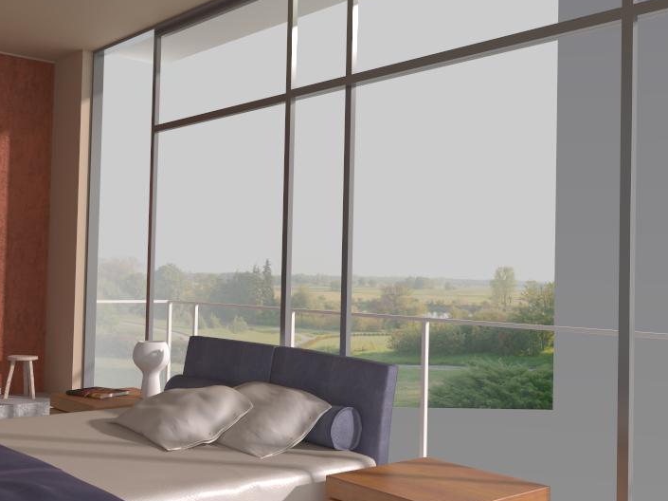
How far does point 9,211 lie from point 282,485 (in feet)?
16.0

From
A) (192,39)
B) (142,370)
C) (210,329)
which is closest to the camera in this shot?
(142,370)

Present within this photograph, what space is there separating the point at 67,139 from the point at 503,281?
1837 centimetres

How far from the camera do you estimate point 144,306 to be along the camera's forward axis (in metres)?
23.8

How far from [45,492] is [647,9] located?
2806 mm

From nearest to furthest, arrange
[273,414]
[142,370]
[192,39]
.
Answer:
1. [273,414]
2. [142,370]
3. [192,39]

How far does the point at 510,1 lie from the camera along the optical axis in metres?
24.3

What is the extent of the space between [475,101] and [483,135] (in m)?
1.02

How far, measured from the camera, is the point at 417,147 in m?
24.1

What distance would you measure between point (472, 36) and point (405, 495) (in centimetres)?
2272

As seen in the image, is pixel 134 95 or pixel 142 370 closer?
pixel 142 370

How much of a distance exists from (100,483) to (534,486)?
5.16 feet

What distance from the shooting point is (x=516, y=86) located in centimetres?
2419

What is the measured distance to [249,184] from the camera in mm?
23948

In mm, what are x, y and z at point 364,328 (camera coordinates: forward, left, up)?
(23881, -864, -2222)

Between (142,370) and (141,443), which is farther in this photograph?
(142,370)

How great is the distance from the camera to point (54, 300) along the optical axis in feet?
23.8

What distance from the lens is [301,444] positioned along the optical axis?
3760 millimetres

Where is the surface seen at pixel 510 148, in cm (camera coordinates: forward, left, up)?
(2413, -508, 293)

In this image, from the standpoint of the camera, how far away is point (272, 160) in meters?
24.0

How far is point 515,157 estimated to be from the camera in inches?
950

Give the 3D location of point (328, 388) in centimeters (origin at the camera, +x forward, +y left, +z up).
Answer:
(394, 3, -65)
